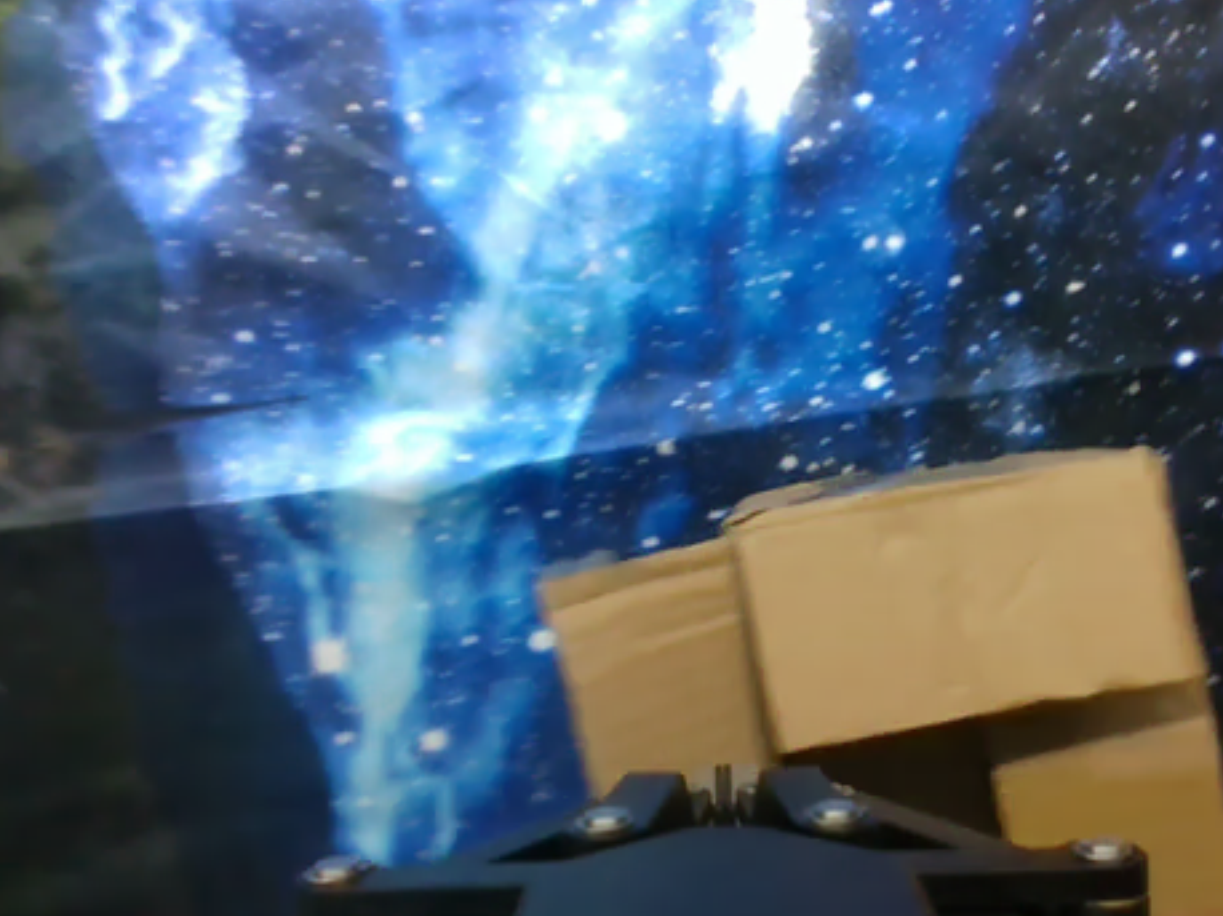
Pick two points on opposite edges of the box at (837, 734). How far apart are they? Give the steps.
Actual span ≈ 15.6 cm
Endpoints: (587, 766), (1202, 690)
Span in pixels = √((1202 - 587)² + (766 - 690)²) = 620 px
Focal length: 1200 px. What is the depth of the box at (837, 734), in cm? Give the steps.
Distance = focal length · actual span / span in pixels = 1200 · 15.6 / 620 = 30.2 cm
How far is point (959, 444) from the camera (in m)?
0.44
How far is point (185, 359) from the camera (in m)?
0.44
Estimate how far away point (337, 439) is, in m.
0.44
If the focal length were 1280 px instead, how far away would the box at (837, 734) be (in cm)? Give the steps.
Distance = focal length · actual span / span in pixels = 1280 · 15.6 / 620 = 32.2 cm
